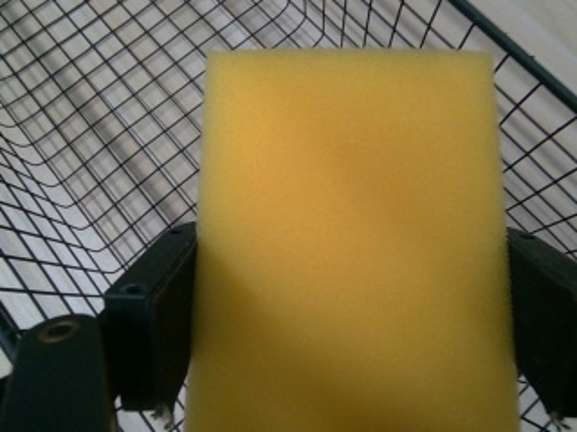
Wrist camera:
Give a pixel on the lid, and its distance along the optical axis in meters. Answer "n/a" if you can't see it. n/a
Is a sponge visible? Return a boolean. True
